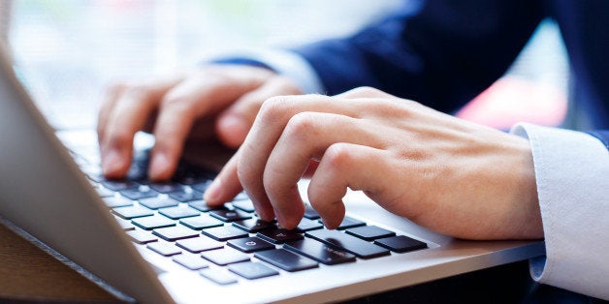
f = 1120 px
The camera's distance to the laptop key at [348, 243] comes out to 48 cm.
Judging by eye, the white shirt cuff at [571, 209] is 50 cm from the camera.
